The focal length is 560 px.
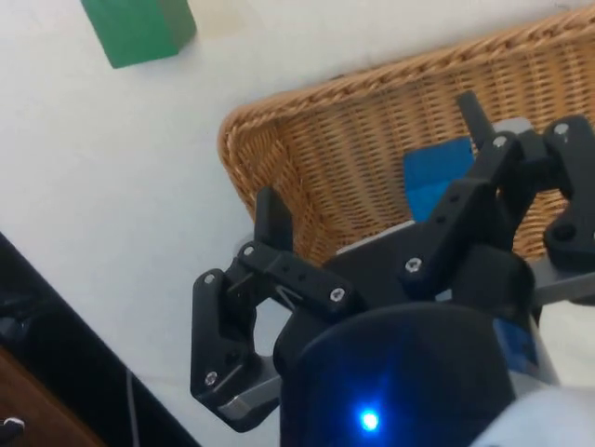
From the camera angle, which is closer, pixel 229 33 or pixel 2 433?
pixel 229 33

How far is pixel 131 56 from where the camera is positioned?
37.8 centimetres

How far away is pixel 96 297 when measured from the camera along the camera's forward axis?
61.7 centimetres

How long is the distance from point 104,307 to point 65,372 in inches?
10.45

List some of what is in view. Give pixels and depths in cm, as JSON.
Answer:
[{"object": "blue cube", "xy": [436, 171], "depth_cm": 39.9}, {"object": "basket", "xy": [280, 106], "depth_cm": 36.9}]

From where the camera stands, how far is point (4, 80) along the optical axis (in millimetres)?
464

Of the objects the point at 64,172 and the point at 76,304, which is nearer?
the point at 64,172

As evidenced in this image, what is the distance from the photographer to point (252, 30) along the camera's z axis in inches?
16.04

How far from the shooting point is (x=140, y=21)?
1.188 feet

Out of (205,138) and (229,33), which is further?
(205,138)

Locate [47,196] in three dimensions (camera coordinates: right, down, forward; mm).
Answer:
(-237, -34, 536)

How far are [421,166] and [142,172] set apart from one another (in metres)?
0.24

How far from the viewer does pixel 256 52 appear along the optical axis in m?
0.42

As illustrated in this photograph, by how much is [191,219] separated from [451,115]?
0.25 m

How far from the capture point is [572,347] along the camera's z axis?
55.9cm

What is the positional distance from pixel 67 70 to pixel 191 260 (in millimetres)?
205

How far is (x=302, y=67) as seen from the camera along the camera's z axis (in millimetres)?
419

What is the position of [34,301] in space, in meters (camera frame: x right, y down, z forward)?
(-0.339, 0.087, 0.730)
